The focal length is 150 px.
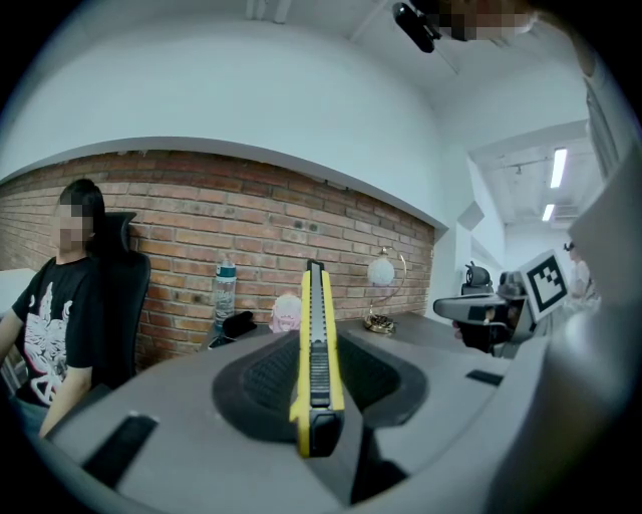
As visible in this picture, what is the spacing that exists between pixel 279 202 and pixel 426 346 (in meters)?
0.857

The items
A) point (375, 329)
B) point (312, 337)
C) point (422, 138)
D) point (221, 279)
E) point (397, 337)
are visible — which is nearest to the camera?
point (312, 337)

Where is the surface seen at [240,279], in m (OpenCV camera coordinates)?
(-0.308, 0.089, 0.555)

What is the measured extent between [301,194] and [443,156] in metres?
1.369

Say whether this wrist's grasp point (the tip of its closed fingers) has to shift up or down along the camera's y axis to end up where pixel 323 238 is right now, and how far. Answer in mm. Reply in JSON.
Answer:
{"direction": "up", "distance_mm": 139}

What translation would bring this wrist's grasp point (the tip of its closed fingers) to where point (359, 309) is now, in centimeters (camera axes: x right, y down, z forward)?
(21.8, 23.5, 67.5)

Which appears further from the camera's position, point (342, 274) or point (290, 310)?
point (342, 274)

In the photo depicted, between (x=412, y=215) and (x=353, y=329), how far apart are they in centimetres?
80.1

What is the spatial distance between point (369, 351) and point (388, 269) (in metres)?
0.673

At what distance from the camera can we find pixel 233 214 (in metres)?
0.537

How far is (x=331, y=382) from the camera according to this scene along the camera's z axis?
0.272ft

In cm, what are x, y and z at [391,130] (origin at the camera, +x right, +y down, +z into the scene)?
(43.3, -75.1, 68.4)

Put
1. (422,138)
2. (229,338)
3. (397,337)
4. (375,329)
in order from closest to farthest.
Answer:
(229,338) < (397,337) < (375,329) < (422,138)

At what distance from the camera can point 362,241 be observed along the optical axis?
0.779 meters

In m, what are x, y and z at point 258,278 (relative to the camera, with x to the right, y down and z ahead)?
(-0.242, 0.087, 0.583)

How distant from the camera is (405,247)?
92.5 centimetres

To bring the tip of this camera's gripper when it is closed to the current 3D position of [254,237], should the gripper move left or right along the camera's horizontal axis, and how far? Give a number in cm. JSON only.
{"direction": "left", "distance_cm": 26.3}

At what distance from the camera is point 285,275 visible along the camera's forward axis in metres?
0.626

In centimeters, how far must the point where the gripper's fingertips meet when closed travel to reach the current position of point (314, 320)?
1.2

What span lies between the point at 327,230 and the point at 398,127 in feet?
2.731

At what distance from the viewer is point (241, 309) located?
1.824ft

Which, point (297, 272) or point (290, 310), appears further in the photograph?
point (297, 272)

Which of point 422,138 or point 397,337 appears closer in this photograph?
point 397,337

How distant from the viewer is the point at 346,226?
2.421 ft

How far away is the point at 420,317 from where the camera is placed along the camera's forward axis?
0.826m

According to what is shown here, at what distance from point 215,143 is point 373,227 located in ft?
2.697

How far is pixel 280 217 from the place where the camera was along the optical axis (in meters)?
0.611
